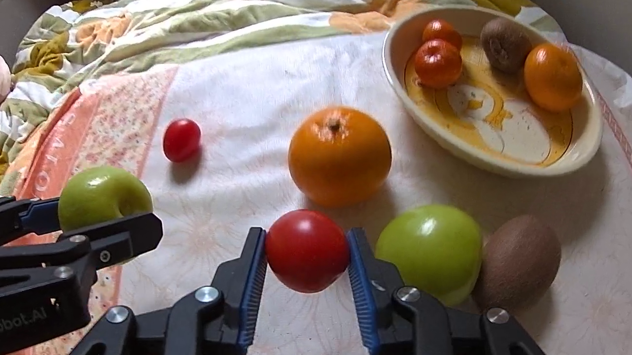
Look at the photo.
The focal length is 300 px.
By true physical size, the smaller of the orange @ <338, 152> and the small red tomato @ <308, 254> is the small red tomato.
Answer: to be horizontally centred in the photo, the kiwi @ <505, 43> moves left.
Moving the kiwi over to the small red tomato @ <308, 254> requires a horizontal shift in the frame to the left.
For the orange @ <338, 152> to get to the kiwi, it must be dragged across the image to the right.
